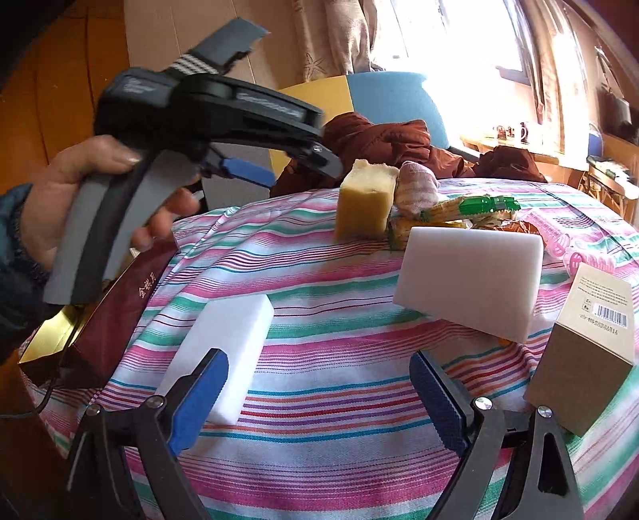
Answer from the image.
Of the point at <184, 104> and the point at <169, 441>, which has the smaller depth?
(A) the point at <184, 104> (B) the point at <169, 441>
B
How far from the camera would you say the point at <378, 434> is?
(A) 4 in (B) 9 in (C) 6 in
A
Can you tell how far the point at <193, 191> is from the camera?
(A) 253 in (B) 43 in (C) 140 in (D) 78 in
B
The point at <241, 303> is how far from the camera?
(A) 7 in (B) 4 in
A
How far are the point at <519, 192> and the point at <184, 104> from each other?
(A) 20 in (B) 13 in (C) 29 in
A
